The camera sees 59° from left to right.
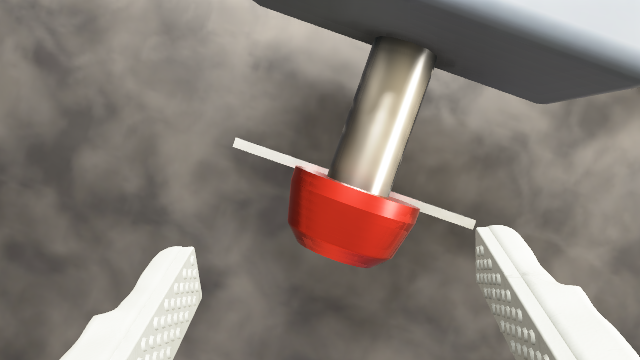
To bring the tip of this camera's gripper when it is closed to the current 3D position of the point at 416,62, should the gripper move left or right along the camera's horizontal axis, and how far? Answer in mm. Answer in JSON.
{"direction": "right", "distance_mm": 32}

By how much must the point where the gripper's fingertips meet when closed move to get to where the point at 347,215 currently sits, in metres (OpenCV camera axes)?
(0.005, -0.012, 0.035)

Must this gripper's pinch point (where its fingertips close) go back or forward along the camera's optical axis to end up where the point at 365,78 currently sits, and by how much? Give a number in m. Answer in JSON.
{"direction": "forward", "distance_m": 0.052}

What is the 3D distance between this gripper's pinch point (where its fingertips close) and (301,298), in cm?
18.0

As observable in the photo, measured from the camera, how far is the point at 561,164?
0.34 metres

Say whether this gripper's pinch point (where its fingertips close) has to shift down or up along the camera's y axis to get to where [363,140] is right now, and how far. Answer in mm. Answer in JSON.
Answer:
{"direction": "up", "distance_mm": 39}

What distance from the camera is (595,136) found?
33.6 cm

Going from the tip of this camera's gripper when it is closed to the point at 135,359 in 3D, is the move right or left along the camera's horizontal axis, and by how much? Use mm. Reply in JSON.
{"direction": "left", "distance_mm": 43}

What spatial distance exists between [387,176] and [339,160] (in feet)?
0.06

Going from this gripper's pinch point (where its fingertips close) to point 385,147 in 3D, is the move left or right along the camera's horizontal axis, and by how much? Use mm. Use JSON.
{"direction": "right", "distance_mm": 20}

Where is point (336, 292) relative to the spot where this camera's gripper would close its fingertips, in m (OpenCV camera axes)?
(0.005, 0.043, 0.174)

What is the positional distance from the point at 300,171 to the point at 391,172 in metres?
0.04

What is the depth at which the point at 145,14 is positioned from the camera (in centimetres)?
32.9

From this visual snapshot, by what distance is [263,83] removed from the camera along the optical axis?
0.33 m

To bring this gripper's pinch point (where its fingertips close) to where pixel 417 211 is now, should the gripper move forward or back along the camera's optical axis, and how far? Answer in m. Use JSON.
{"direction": "forward", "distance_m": 0.049}

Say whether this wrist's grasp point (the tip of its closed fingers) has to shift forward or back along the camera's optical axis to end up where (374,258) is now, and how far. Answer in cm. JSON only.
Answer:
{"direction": "forward", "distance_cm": 4.4}

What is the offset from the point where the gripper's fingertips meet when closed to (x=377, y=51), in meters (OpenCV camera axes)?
(0.017, -0.073, 0.050)

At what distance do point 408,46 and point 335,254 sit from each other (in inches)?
3.21

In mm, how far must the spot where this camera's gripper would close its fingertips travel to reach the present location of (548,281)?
61

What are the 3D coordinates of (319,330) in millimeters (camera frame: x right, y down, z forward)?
(0, 90, 341)
